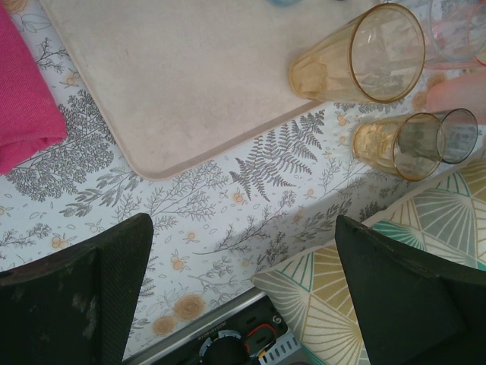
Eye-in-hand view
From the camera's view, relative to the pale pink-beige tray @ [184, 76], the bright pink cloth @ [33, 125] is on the left.
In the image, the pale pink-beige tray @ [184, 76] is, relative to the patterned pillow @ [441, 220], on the left.
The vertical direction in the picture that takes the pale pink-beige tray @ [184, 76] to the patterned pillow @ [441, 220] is down.
